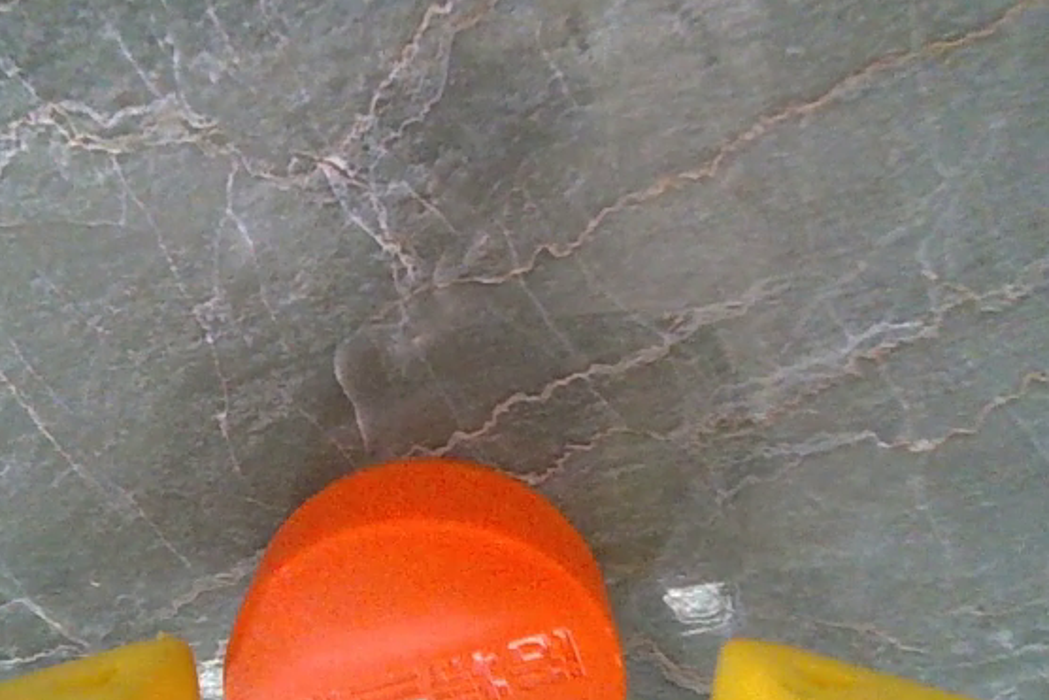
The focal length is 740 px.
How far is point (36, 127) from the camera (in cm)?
8.9
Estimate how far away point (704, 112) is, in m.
0.087
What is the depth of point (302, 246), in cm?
9.3
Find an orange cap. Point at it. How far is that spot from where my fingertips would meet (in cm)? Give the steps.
Where the fingertips would meet: pixel (455, 675), depth ≈ 9.3 cm
Orange cap: pixel (429, 657), depth ≈ 8.7 cm
Ahead = object depth − fingertip depth = 8.7 − 9.3 = -0.6 cm
Right of the fingertips ≈ -0.3 cm
Down from the fingertips ≈ -0.4 cm
Straight-line distance = √(ahead² + right² + down²) = √((-0.6)² + (-0.3)² + (-0.4)²) = 0.8 cm
